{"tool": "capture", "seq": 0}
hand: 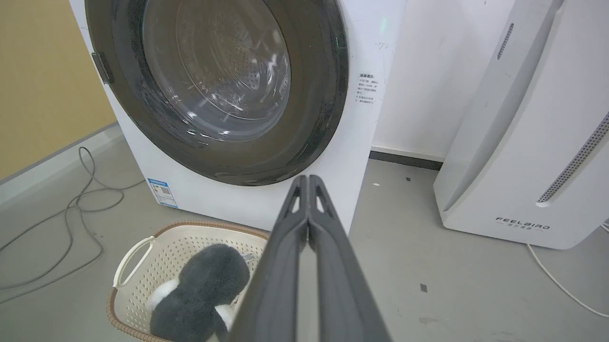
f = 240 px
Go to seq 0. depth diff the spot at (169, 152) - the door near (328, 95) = 17.3 centimetres
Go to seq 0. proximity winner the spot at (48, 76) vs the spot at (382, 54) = the spot at (382, 54)
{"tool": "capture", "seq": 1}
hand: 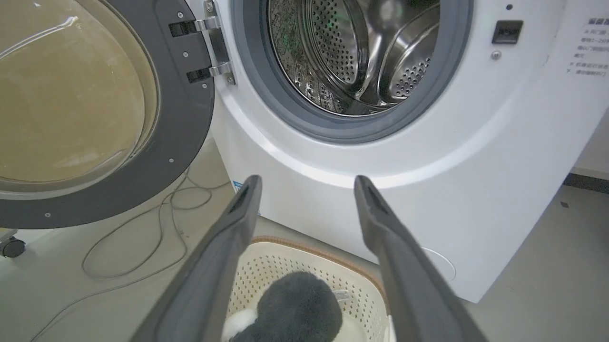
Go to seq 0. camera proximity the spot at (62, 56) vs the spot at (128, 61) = the spot at (128, 61)
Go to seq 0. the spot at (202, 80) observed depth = 49.8 centimetres
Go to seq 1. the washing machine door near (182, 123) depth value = 42.8 centimetres
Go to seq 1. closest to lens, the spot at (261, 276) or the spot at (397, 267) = the spot at (397, 267)
